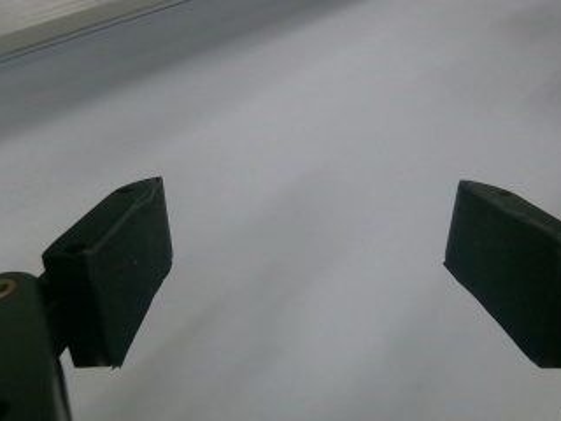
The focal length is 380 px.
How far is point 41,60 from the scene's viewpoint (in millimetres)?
196

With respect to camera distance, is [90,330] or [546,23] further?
[546,23]

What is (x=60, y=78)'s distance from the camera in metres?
0.194

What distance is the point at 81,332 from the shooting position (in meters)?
0.070

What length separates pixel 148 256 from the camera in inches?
3.44

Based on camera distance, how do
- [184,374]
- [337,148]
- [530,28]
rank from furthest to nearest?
1. [530,28]
2. [337,148]
3. [184,374]

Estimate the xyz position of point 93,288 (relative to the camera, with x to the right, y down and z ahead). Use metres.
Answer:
(-0.033, 0.014, 0.067)

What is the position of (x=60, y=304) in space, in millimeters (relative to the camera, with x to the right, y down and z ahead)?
(-40, 17, 69)

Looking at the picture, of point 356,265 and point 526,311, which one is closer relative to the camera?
point 526,311

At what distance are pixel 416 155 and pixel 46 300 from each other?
19.7cm

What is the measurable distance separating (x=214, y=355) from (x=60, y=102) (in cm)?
14.3

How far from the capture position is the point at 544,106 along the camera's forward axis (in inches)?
10.22

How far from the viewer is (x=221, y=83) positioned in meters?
0.213

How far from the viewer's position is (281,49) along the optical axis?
234 millimetres

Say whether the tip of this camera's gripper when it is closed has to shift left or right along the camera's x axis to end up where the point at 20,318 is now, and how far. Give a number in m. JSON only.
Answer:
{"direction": "left", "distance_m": 0.046}

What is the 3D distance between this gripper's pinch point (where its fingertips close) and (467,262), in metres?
0.048

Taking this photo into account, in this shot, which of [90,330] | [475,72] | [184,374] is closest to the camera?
[90,330]

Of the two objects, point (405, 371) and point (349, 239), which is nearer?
point (405, 371)

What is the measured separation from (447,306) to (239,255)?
0.101 m

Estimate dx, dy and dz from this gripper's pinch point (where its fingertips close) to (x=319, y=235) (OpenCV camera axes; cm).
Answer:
(1.3, 1.7, 7.5)

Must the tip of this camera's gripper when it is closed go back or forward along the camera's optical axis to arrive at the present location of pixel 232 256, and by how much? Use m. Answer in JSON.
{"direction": "forward", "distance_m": 0.062}

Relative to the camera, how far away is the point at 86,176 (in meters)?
0.173

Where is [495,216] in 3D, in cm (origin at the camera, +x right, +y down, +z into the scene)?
(5.1, 0.1, 8.9)

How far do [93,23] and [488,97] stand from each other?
0.807ft

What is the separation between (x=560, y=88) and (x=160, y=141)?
0.280 m

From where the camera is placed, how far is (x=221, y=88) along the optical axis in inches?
8.33
